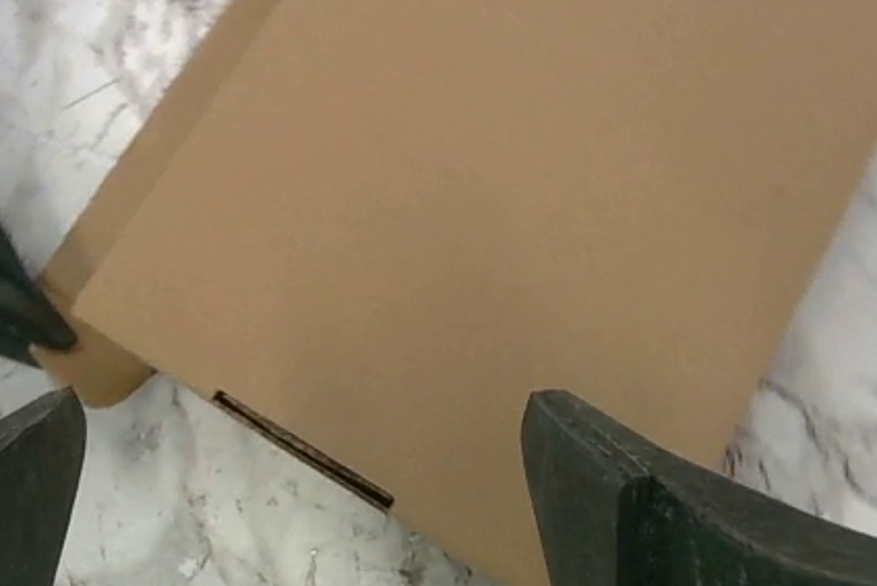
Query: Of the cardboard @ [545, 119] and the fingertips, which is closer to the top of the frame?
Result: The cardboard @ [545, 119].
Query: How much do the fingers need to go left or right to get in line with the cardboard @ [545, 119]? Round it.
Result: Right by 7 cm.
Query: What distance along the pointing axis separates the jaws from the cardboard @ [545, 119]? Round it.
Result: ~10 cm.
